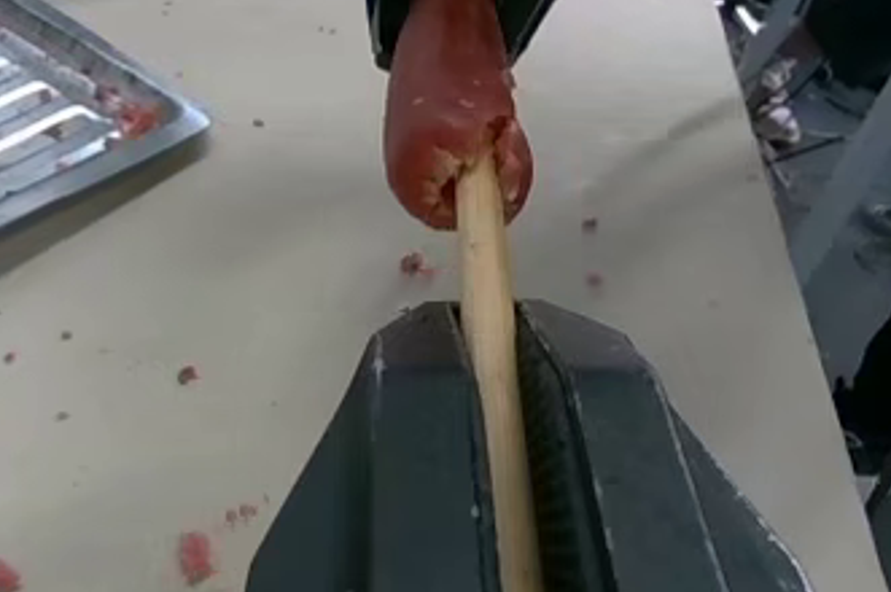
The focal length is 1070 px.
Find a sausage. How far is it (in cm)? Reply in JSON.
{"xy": [448, 95], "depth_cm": 12.8}
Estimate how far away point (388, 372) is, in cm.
7.8
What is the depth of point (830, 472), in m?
0.236
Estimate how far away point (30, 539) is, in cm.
17.3
